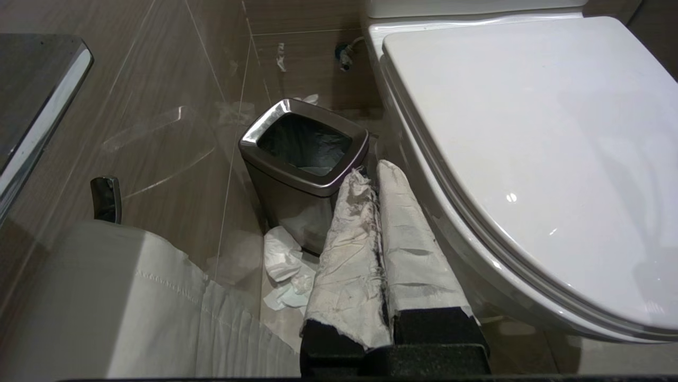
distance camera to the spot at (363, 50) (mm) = 901
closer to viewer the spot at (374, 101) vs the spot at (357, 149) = spot at (357, 149)
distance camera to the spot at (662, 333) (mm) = 313
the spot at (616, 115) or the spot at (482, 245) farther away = spot at (616, 115)
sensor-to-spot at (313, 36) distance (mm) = 890
